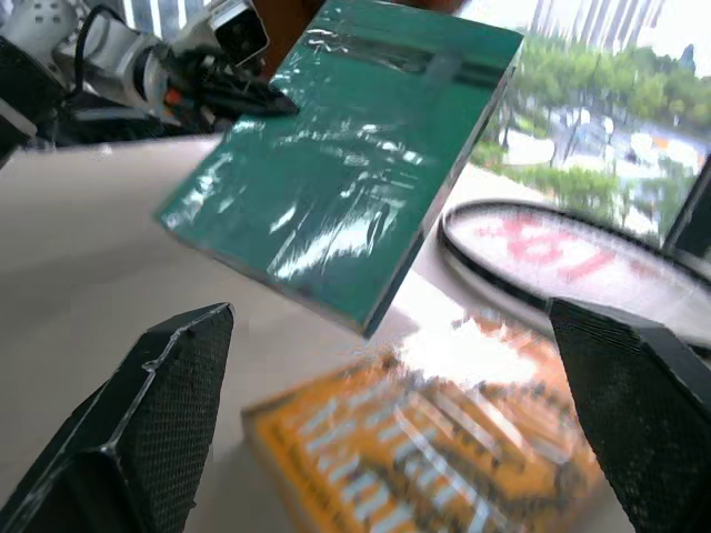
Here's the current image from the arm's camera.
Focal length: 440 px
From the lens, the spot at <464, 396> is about 23.2 cm away.
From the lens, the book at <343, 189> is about 25.8 cm away.
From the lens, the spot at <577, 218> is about 55.0 cm away.
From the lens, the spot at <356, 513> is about 17.0 cm away.
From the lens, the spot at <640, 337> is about 7.2 cm away.
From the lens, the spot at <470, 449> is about 20.3 cm away.
